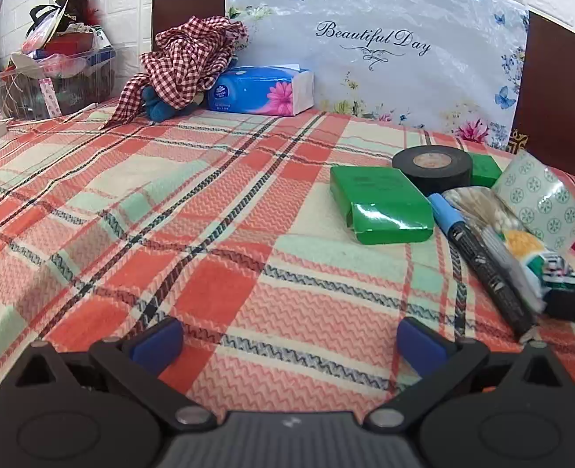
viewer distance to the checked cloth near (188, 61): 36.7 centimeters
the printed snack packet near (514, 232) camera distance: 17.8 centimeters
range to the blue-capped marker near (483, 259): 17.6 centimeters
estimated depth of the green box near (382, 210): 20.5 centimeters
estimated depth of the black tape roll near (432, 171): 25.6 centimeters
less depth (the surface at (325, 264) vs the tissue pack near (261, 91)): The surface at (325, 264)
